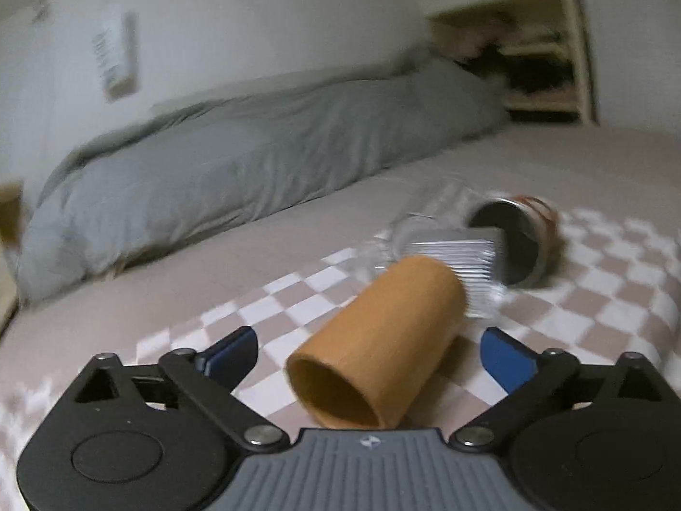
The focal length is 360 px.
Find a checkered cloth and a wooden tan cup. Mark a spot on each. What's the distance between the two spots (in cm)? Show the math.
Checkered cloth: pixel (625, 287), depth: about 27.0 cm
Wooden tan cup: pixel (360, 372), depth: about 15.7 cm
Difference across the image: about 24.2 cm
Depth difference = 27.0 - 15.7 = 11.3 cm
Straight-line distance = sqrt(difference across the image^2 + depth difference^2) = sqrt(24.2^2 + 11.3^2) = 26.7 cm
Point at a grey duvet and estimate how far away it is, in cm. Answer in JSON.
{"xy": [163, 183], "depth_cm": 81.5}
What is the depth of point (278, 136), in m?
1.040
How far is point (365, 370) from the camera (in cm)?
15.8
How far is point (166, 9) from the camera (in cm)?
95.4
